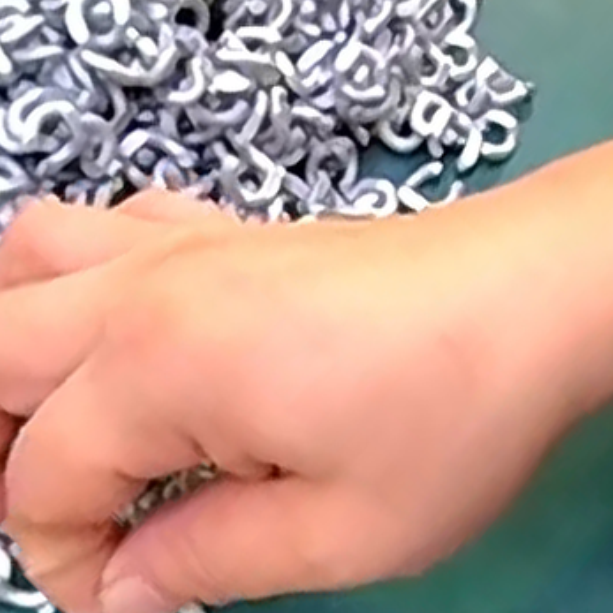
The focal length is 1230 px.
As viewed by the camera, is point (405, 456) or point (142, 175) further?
point (142, 175)

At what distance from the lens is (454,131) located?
0.32 meters

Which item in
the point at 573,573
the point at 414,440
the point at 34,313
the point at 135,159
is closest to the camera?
the point at 414,440

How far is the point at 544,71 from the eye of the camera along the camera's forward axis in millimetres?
332

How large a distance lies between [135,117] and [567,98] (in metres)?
0.12

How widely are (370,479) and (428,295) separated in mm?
31

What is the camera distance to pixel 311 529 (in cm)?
20.4

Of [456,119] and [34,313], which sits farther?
[456,119]

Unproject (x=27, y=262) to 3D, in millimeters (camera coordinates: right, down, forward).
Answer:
(-53, -8, 240)

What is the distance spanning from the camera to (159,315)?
0.662 feet

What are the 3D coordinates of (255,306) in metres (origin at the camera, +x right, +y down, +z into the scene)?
(-0.008, 0.000, 0.196)

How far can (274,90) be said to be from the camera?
30.2cm

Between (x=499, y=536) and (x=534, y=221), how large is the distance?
0.09 m

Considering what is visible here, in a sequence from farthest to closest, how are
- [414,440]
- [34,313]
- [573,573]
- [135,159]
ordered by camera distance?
1. [135,159]
2. [573,573]
3. [34,313]
4. [414,440]

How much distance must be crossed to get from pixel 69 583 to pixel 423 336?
3.30 inches

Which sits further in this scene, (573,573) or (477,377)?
(573,573)

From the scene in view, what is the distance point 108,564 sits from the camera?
229 mm

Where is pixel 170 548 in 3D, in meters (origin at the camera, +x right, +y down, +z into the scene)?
(-0.024, 0.043, 0.222)

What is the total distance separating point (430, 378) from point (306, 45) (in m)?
0.14

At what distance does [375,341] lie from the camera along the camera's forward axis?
195mm

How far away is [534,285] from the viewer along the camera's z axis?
0.20 meters

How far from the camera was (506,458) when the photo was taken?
0.656 feet
